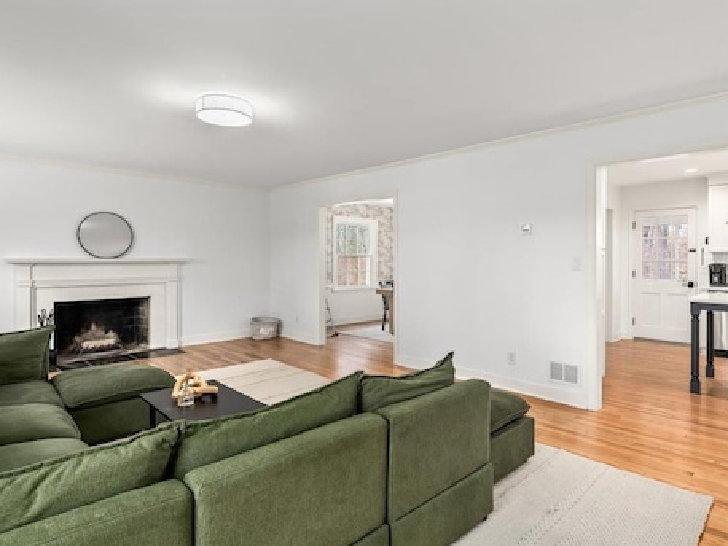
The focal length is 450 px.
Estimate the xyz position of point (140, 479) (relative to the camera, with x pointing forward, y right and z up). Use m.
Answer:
(1.35, -0.63, -0.59)

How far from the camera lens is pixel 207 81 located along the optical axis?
3201mm

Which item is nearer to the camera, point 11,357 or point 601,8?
point 601,8

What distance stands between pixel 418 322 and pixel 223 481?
4.30 metres

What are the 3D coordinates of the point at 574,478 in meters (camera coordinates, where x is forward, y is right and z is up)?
(2.72, 1.29, -1.26)

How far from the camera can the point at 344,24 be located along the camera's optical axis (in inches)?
93.7

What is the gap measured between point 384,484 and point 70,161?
597 cm

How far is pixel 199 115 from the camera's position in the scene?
3413 mm

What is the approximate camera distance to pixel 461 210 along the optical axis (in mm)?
5006

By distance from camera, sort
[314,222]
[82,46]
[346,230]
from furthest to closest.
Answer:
[346,230]
[314,222]
[82,46]

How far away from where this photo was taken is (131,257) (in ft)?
21.9

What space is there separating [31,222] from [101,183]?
36.6 inches

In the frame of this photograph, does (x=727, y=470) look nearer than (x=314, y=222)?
Yes

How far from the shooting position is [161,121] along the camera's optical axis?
13.6ft

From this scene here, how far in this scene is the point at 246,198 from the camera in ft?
25.5

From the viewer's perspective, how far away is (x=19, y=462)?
2.08 meters

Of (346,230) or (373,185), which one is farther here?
(346,230)

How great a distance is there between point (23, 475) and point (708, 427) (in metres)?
4.33

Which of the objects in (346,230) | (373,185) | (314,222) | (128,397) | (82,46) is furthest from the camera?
(346,230)

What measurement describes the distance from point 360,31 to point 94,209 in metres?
5.32

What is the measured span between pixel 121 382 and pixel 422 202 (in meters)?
3.57

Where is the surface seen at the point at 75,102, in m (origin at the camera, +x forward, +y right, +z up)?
(3.70, -2.25, 1.34)

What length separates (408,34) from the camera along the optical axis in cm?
246
